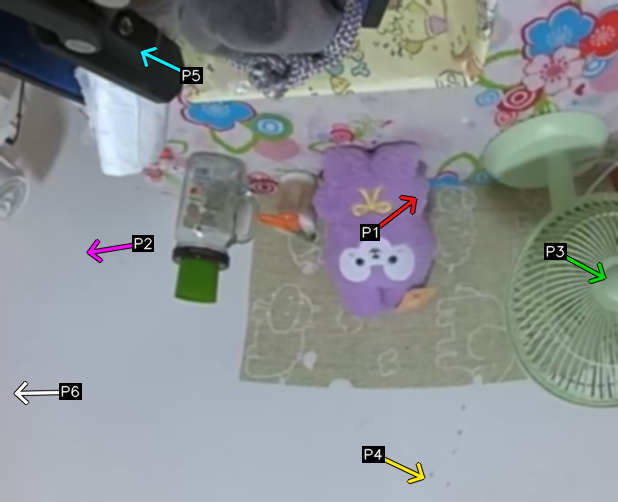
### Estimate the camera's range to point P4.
Estimated at 54.0 centimeters.

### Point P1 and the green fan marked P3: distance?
I get 24.2 centimeters.

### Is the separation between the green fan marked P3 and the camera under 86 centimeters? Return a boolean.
True

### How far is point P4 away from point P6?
67.1 centimeters or so.

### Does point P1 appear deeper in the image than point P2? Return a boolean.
False

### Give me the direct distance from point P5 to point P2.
71.6 centimeters or so.

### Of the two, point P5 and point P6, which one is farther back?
Point P6 is deeper.

